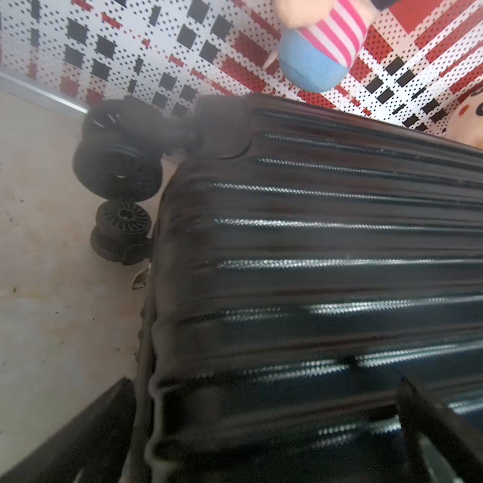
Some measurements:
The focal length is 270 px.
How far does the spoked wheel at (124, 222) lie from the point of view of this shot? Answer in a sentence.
Along the camera's viewing axis, the spoked wheel at (124, 222) is 0.273 m out.
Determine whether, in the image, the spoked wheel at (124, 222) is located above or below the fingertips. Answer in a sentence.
In the image, the spoked wheel at (124, 222) is above the fingertips.
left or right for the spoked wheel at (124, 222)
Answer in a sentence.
Compared with the jaws, the spoked wheel at (124, 222) is off to the left.
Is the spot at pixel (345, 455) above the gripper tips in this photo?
No.
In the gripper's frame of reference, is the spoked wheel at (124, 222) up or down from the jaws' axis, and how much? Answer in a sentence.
The up/down move of the end effector in its own frame that lines it up with the spoked wheel at (124, 222) is 0.022 m down.
